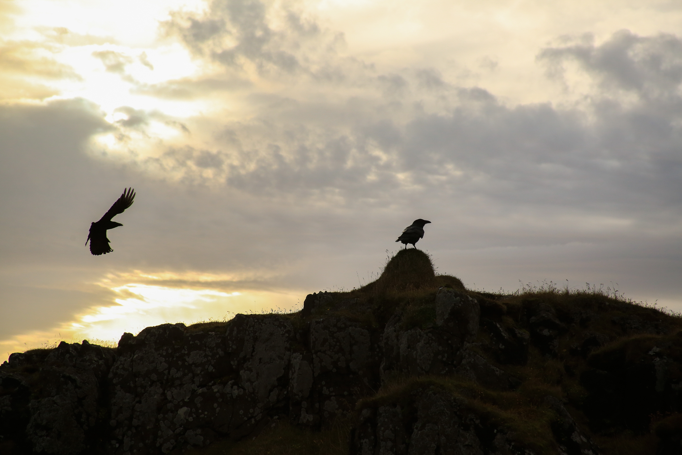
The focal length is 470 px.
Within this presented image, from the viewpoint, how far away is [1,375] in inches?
830

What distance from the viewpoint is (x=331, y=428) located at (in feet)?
66.5

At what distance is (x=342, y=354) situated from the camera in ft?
72.6

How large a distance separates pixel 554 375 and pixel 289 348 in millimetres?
11937

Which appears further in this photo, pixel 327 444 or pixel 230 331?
pixel 230 331

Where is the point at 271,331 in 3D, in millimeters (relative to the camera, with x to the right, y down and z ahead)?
(-3467, 5167, 23250)

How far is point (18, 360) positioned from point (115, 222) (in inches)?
430

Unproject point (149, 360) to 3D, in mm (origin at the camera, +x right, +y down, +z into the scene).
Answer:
(-9394, 6514, 22906)

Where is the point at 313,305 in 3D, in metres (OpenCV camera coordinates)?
(-1.52, 4.27, 25.62)

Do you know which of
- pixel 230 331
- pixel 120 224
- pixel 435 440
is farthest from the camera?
pixel 230 331

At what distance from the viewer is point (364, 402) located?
55.3 ft

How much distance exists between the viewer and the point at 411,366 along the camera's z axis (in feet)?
62.0

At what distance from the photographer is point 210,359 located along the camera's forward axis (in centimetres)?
2298

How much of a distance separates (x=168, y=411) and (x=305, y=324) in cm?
753

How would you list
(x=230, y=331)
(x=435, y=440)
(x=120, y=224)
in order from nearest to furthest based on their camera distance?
(x=435, y=440), (x=120, y=224), (x=230, y=331)

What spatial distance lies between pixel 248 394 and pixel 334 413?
166 inches

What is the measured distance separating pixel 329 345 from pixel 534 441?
10541 mm

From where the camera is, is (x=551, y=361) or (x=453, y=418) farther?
(x=551, y=361)

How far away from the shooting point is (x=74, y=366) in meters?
22.0

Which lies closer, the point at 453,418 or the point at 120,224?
the point at 453,418

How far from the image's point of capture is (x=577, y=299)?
79.5 feet

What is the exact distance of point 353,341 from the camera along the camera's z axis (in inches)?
881

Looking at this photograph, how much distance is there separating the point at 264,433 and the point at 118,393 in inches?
290
